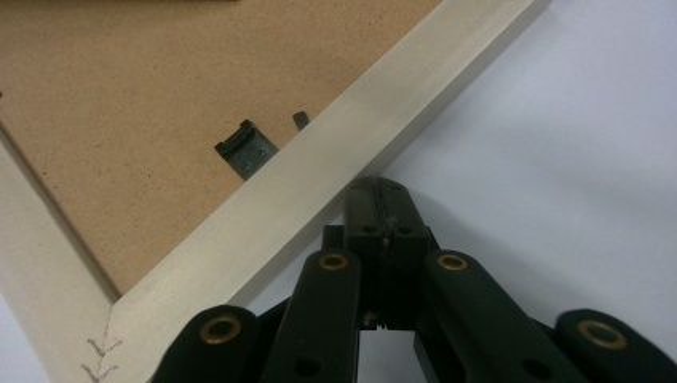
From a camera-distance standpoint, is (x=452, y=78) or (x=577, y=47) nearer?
(x=452, y=78)

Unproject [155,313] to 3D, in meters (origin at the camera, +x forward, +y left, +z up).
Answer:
(0.111, 0.058, -0.039)

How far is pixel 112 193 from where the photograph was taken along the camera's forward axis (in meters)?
0.148

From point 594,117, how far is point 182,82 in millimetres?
183

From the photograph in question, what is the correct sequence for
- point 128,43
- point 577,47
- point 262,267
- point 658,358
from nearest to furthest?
point 658,358, point 262,267, point 577,47, point 128,43

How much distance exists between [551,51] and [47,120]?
237 millimetres

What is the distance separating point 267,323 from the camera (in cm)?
6.4

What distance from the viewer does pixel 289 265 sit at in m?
0.122

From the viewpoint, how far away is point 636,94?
0.142 metres

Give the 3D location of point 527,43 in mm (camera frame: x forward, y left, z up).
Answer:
(155, -85, 66)

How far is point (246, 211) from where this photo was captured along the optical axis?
0.401ft

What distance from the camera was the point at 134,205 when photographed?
144mm

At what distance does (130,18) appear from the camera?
18.3 centimetres

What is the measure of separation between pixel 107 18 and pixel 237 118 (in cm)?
10.2

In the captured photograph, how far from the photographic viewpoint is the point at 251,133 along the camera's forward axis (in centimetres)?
14.5

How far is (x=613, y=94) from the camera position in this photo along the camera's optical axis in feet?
0.471

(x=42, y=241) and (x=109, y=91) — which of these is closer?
(x=42, y=241)

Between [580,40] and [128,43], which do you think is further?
[128,43]

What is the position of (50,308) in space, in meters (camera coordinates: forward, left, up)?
(0.123, 0.103, -0.042)

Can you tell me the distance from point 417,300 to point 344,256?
21mm

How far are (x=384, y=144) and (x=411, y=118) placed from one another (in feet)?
0.046

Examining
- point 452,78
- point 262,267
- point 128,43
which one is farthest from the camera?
point 128,43

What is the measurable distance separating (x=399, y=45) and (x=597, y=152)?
0.090 m
